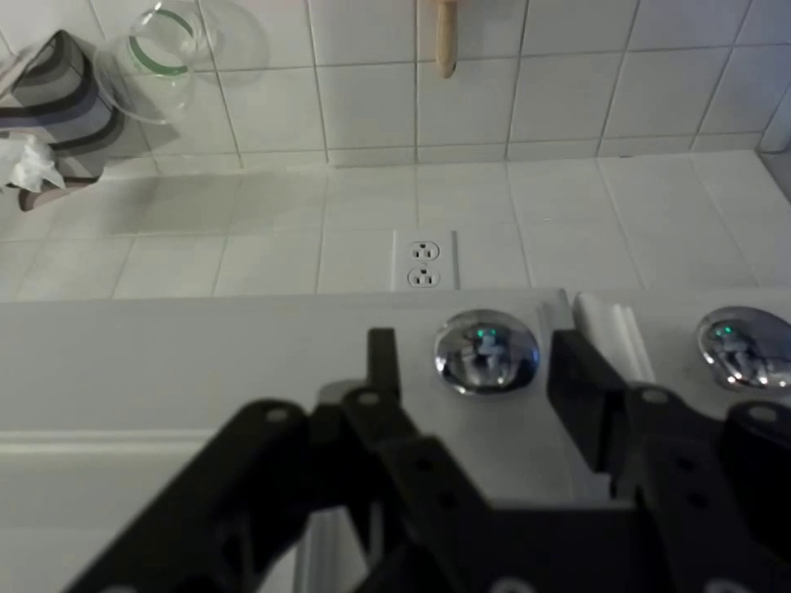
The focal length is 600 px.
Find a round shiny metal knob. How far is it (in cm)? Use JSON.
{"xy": [488, 357], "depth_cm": 18.3}
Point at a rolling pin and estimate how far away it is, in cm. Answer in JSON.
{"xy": [444, 48], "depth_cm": 61.4}
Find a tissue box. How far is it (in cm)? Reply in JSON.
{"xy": [34, 97], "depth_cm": 59.2}
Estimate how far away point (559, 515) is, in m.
0.09
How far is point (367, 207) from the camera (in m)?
0.73
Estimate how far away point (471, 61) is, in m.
0.67
